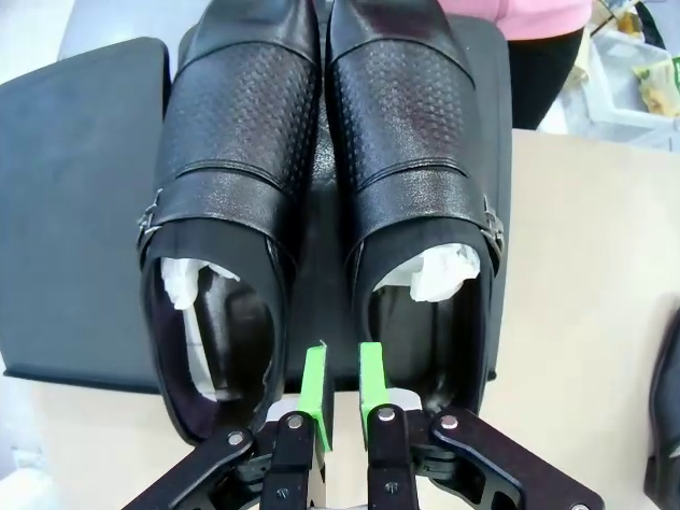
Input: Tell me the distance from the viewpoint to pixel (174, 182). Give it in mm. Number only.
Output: 155
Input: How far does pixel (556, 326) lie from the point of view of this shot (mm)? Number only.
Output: 328
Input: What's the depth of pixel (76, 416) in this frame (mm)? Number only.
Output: 319
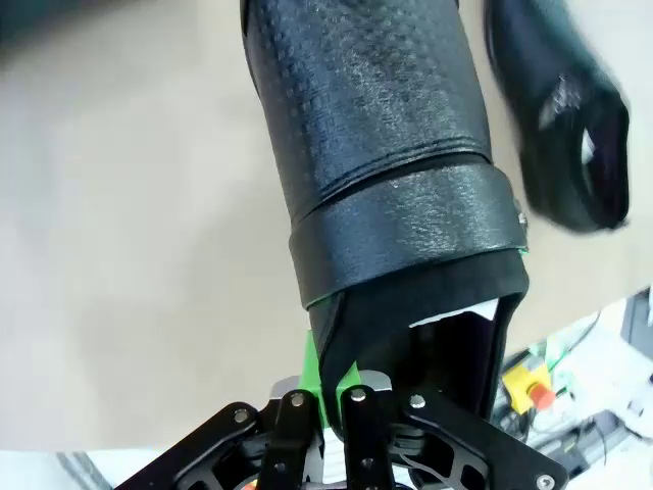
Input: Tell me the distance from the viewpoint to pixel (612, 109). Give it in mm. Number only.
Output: 221
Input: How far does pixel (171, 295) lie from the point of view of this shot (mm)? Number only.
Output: 291
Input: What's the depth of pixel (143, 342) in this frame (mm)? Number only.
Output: 298
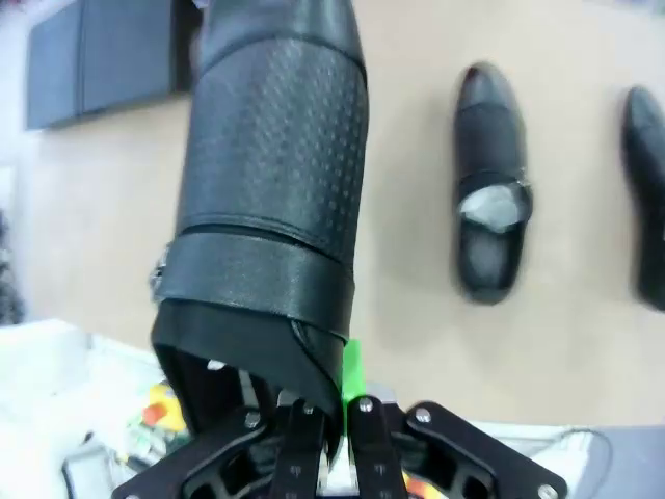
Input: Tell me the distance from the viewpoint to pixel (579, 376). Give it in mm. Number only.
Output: 376
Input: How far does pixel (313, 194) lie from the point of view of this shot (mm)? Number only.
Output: 108
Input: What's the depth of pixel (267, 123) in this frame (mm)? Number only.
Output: 106
